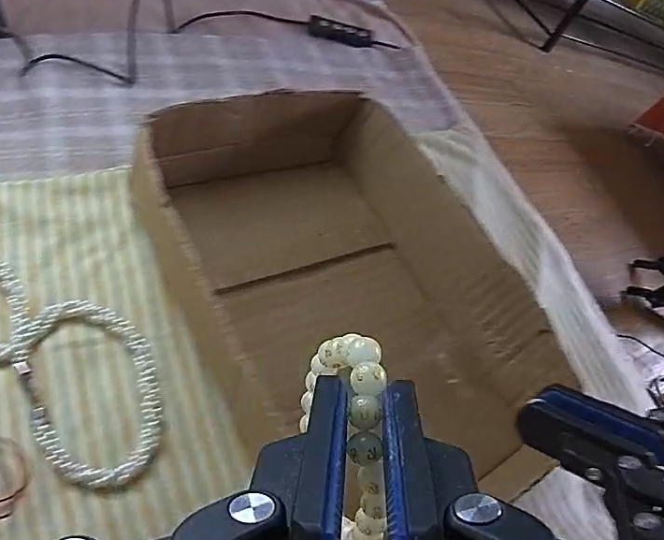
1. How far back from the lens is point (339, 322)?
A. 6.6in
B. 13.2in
B. 13.2in
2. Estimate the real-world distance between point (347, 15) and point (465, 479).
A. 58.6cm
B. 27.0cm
A. 58.6cm
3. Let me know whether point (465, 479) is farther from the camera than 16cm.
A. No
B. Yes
A. No
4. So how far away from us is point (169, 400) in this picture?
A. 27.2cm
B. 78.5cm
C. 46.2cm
A. 27.2cm
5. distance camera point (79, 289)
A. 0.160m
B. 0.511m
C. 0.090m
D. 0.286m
D. 0.286m
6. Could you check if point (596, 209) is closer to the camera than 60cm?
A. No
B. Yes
A. No
